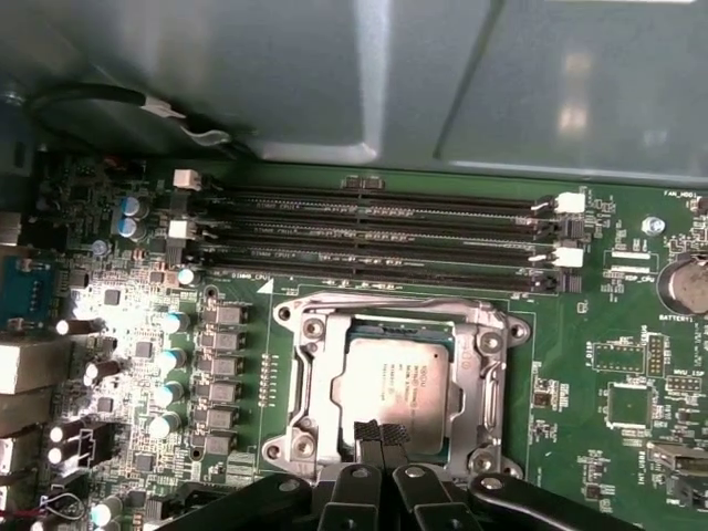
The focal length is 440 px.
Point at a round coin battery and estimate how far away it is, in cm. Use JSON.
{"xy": [684, 282], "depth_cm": 16.8}
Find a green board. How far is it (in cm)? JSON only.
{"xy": [620, 332], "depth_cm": 17.3}
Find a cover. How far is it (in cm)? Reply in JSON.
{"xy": [476, 365], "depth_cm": 16.8}
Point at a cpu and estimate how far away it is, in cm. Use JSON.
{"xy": [393, 384], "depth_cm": 16.9}
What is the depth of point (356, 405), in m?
0.169
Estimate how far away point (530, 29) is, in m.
0.089
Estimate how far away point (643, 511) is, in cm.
16.8
